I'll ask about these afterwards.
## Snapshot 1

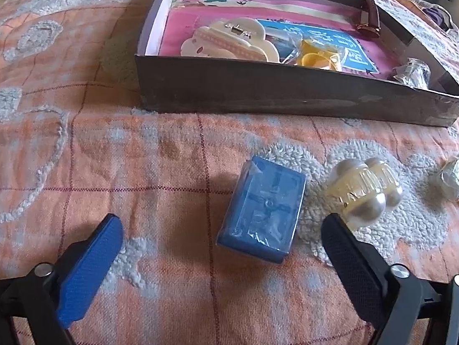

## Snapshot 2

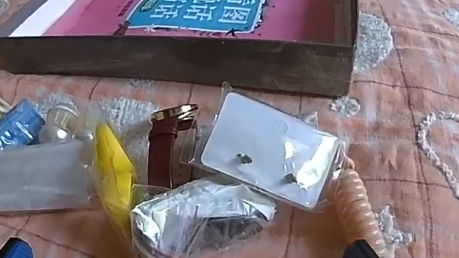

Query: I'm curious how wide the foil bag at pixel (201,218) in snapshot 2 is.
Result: That'd be about 1.3 inches.
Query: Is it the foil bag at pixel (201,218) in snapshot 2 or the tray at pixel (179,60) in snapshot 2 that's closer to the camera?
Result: Closer: the foil bag
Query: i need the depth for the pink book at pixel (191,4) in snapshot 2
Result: Depth: 13.5 inches.
